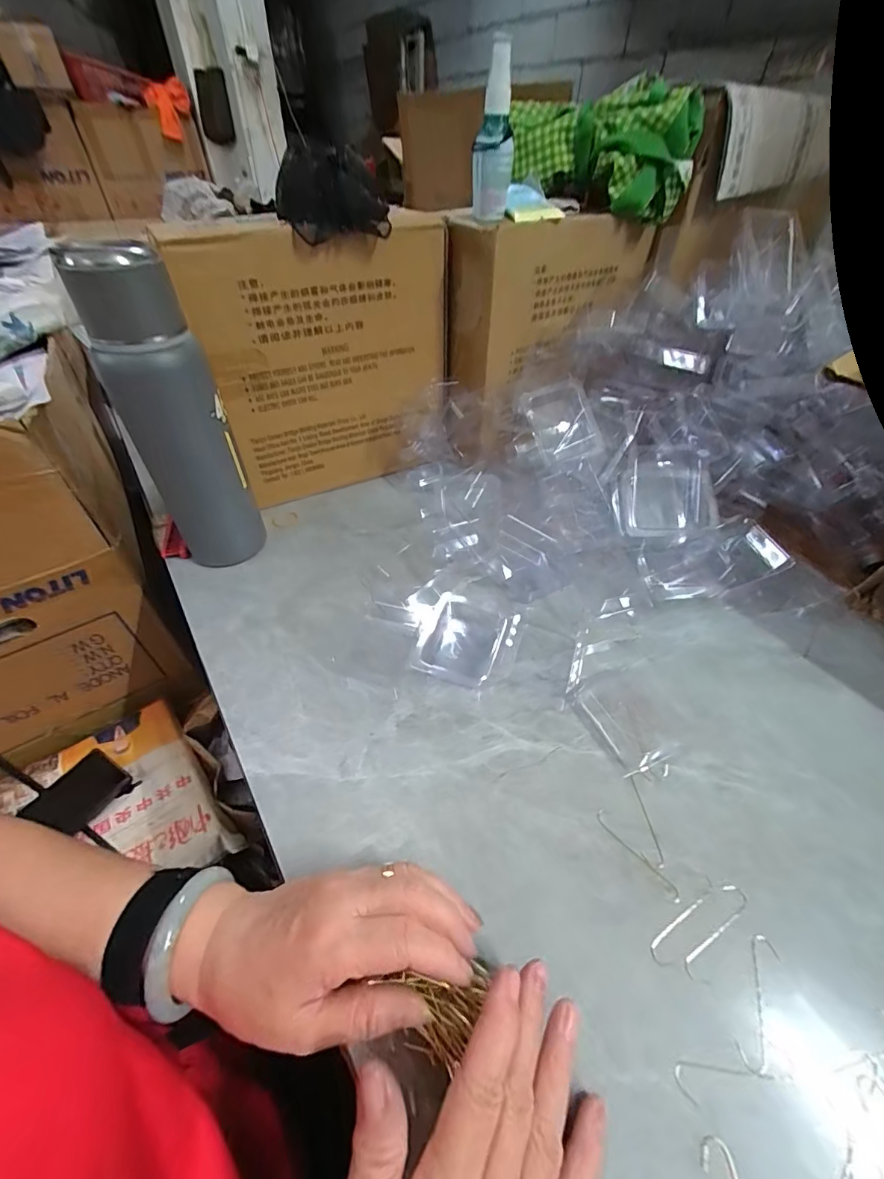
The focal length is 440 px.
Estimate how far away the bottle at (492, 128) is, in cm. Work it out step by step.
Edge pixels: (495, 35), (495, 222)
True size ≈ 17.7 cm
Size in the image = 222 − 35 = 187 px
Depth = focal length × true size ÷ size in the image = 440 × 17.7 ÷ 187 = 41.6 cm
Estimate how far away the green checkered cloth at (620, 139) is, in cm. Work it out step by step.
Edge pixels: (512, 131), (703, 131)
True size ≈ 21.8 cm
Size in the image = 703 − 512 = 191 px
Depth = focal length × true size ÷ size in the image = 440 × 21.8 ÷ 191 = 50.2 cm
